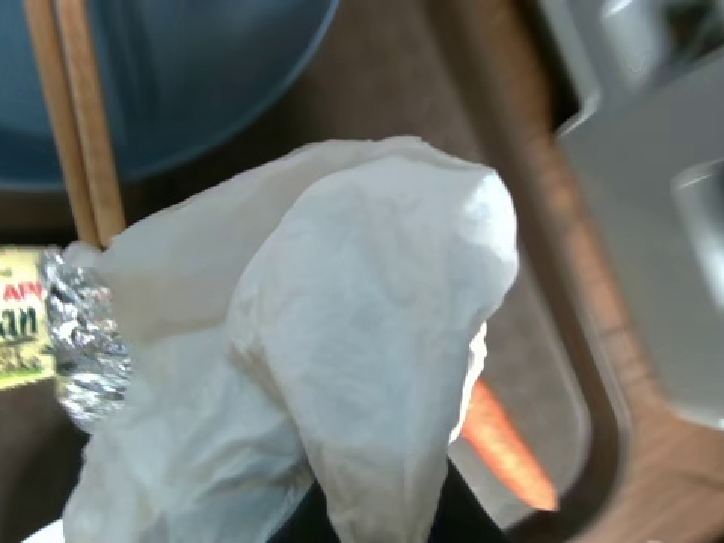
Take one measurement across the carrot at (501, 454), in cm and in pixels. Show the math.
True size: about 1.8 cm
Edges: (487, 464), (522, 441)
Apparent size = sqrt((522 - 487)^2 + (464 - 441)^2) = 42 px
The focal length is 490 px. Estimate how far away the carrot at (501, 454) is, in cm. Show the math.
Depth = focal length * true size / apparent size = 490 * 1.8 / 42 = 21.0 cm
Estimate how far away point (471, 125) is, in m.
0.23
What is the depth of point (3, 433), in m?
0.19
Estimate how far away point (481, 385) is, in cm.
20.7
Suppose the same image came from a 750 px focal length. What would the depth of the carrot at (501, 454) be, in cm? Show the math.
Depth = focal length * true size / apparent size = 750 * 1.8 / 42 = 32.1 cm
